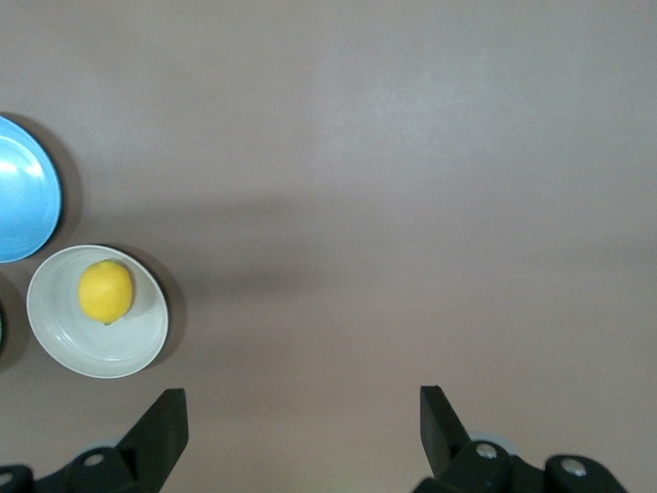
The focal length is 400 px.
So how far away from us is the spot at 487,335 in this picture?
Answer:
around 567 millimetres
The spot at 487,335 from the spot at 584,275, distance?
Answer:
around 155 millimetres
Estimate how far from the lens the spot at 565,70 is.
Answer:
around 485 millimetres
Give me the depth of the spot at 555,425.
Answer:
around 595 millimetres
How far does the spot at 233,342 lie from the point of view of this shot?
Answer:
around 582 millimetres
